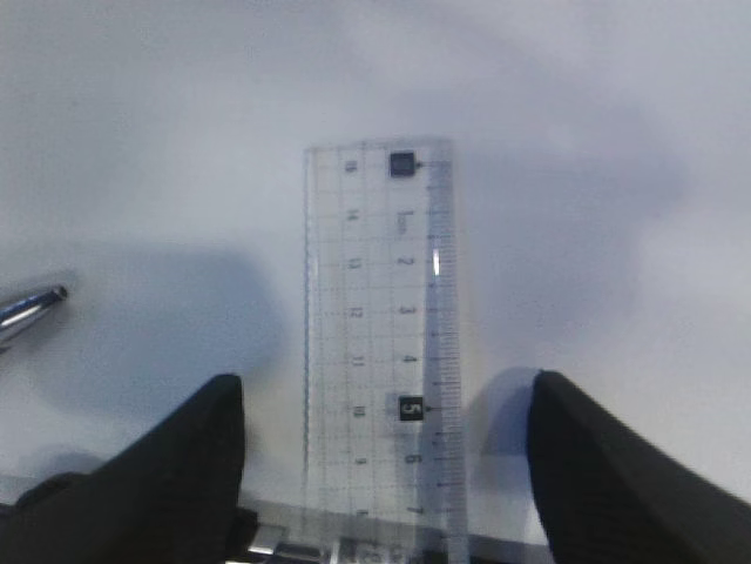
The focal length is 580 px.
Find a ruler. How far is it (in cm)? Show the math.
Location: (384, 445)
Edges: (307, 355), (458, 350)
Apparent span = √((458 - 307)² + (355 - 350)²) = 151 px
True span ≈ 3.2 cm
Depth = focal length · true span / apparent span = 580 · 3.2 / 151 = 12.3 cm
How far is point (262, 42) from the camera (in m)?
0.115
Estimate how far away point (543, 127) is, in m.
0.115
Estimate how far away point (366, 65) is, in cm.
11.5
